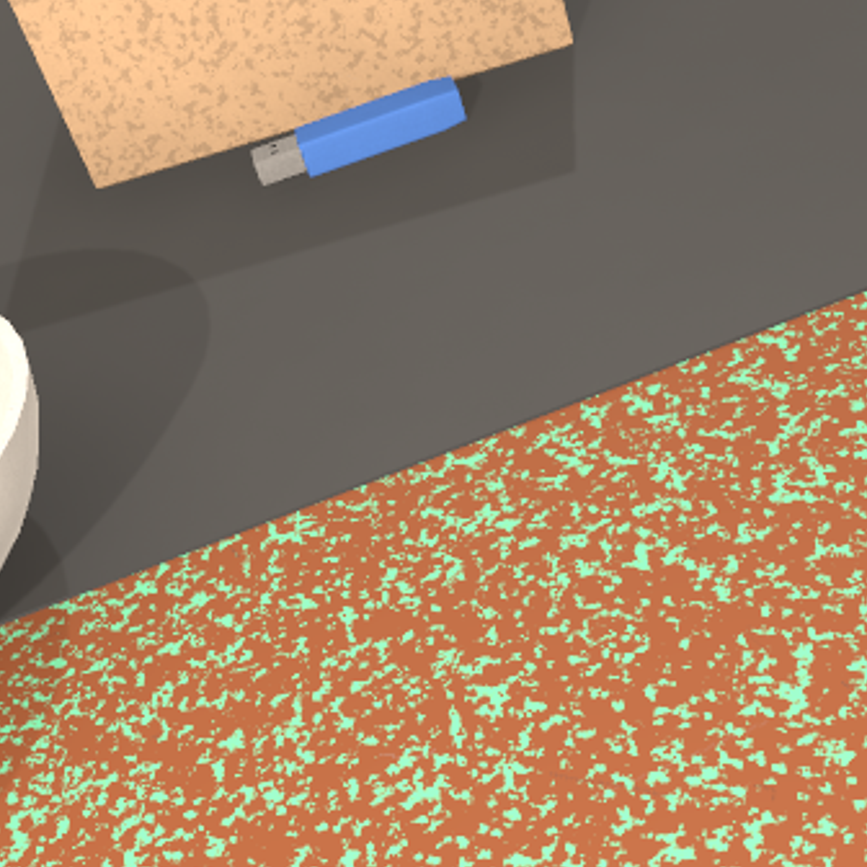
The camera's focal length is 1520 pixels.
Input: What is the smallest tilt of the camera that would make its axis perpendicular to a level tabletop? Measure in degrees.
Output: 53
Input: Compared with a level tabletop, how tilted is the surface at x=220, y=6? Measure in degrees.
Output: 90
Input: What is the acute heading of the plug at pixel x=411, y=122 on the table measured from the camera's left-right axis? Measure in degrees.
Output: 11
